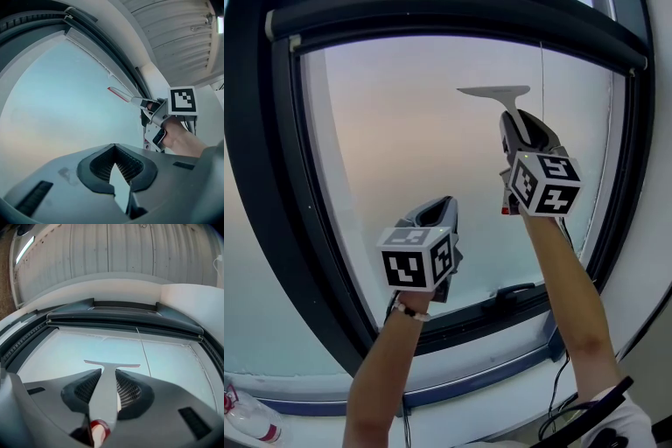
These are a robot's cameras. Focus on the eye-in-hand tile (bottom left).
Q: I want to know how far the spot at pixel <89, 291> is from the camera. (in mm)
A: 801 mm.
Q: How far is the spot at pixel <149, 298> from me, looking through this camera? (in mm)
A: 741 mm.
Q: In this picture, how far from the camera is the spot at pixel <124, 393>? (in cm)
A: 7.6 cm.
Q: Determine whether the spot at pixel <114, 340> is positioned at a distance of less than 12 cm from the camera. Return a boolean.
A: False
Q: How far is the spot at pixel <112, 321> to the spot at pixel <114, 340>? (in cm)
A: 8.4 cm.
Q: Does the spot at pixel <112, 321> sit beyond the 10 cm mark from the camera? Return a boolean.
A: True
